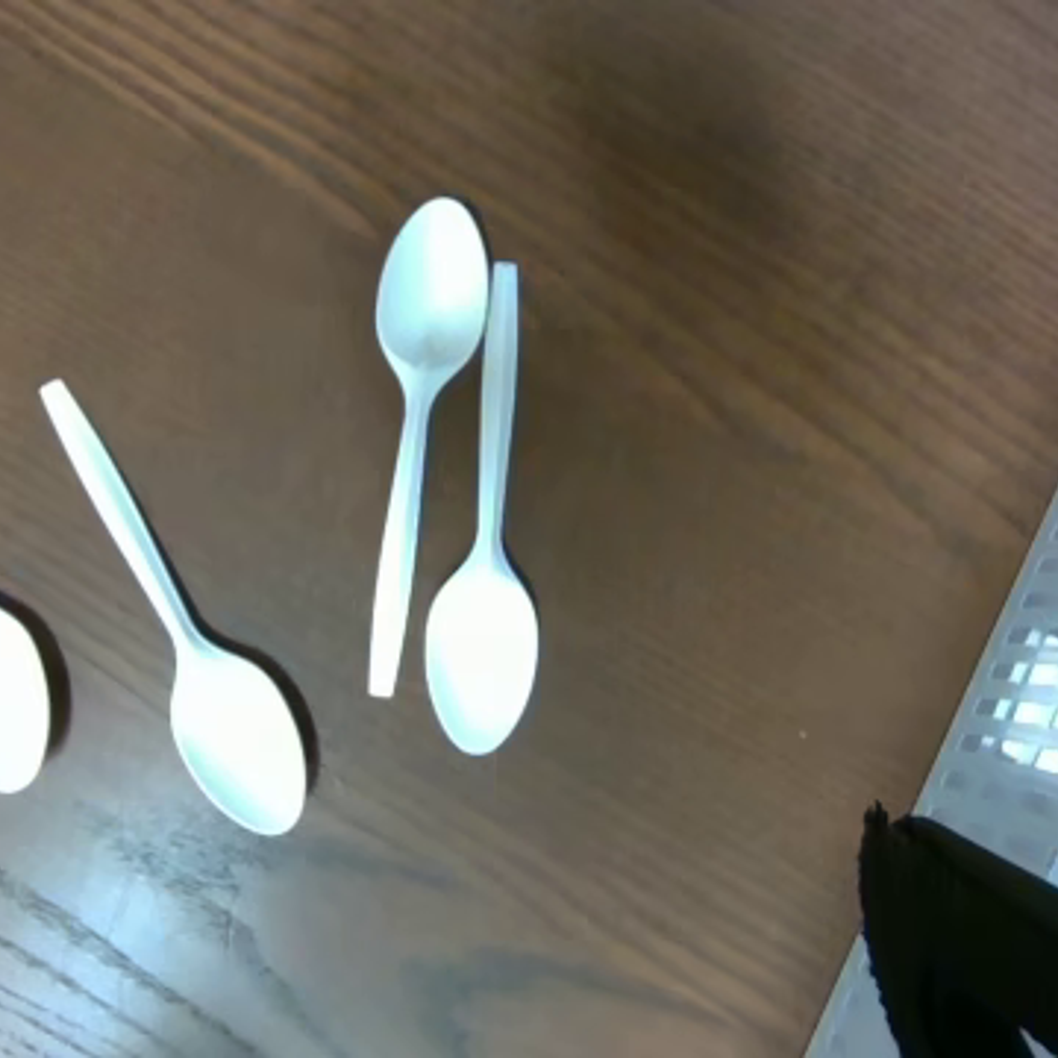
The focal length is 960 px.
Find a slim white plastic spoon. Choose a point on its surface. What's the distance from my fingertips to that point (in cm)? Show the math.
Where the fingertips would meet: at (396, 868), depth ≈ 9.5 cm
Slim white plastic spoon: at (480, 621), depth ≈ 31.8 cm
Forward = object depth - fingertip depth = 31.8 - 9.5 = 22.3 cm
Right of the fingertips ≈ 2.6 cm
Down from the fingertips ≈ -0.4 cm
Straight-line distance = √(forward² + right² + down²) = √(22.3² + 2.6² + (-0.4)²) = 22.5 cm
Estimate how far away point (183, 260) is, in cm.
33.1
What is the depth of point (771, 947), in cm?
32.6
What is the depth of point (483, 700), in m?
0.314
